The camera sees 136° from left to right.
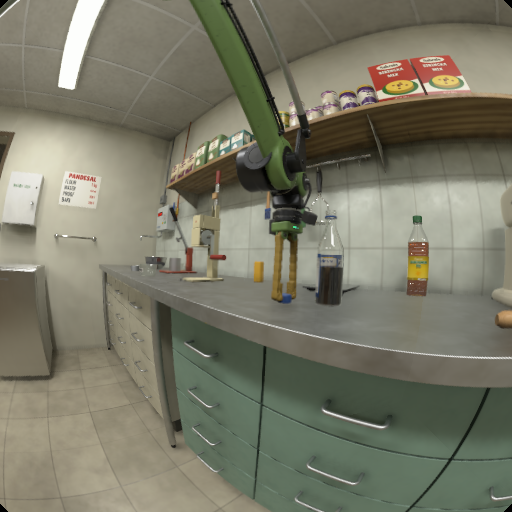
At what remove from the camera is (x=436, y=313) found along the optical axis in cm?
33.7

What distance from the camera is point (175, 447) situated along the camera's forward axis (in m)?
0.736

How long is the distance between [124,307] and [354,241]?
1399 mm

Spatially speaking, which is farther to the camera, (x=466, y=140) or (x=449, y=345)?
(x=466, y=140)

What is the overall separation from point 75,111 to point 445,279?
10.154 feet

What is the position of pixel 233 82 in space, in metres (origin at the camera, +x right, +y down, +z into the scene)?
(-0.034, -0.260, 0.248)

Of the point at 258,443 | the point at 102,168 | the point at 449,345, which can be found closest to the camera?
the point at 449,345

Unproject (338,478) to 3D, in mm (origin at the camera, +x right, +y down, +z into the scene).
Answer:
(162, 438, 235)

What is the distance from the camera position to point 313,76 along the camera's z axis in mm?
986

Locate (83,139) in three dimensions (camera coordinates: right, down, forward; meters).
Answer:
(-1.788, -1.208, 1.483)

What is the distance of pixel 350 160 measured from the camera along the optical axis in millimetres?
872

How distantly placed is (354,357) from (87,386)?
5.833 ft

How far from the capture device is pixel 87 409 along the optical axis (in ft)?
2.615

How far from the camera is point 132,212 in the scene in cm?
201.6

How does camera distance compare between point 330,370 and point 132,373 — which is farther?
point 132,373

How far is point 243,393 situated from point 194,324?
0.253 meters

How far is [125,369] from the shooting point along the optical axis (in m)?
1.425

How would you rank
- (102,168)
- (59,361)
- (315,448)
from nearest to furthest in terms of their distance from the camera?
1. (315,448)
2. (59,361)
3. (102,168)

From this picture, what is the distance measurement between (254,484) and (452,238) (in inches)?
44.20

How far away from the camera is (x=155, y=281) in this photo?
0.808 meters

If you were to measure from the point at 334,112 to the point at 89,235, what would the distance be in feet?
7.274

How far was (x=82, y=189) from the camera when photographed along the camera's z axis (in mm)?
1568

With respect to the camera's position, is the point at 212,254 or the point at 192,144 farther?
the point at 192,144
